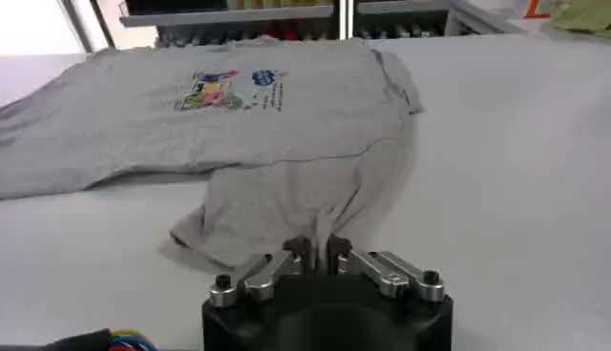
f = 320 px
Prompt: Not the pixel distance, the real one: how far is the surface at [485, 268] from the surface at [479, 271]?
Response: About 0.5 centimeters, straight-line.

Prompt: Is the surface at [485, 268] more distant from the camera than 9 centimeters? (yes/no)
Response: yes

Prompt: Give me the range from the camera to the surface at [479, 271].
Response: 21.9 centimeters or so.

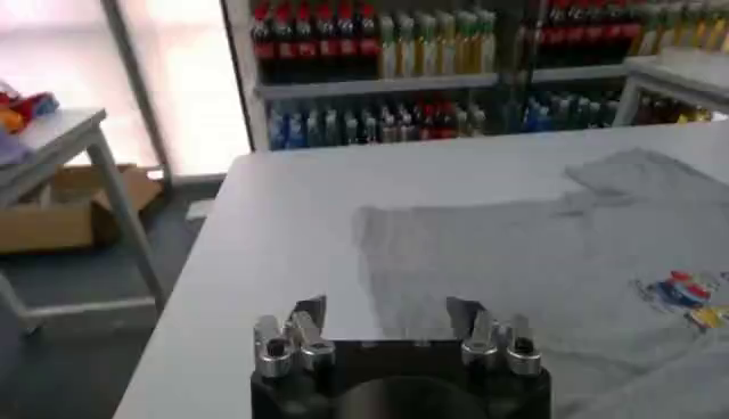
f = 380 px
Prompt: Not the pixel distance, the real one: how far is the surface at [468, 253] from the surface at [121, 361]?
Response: About 123.2 centimeters, straight-line.

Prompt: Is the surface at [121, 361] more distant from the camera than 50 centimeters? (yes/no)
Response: yes

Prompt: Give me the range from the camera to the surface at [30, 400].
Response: 108.7 centimeters or so.

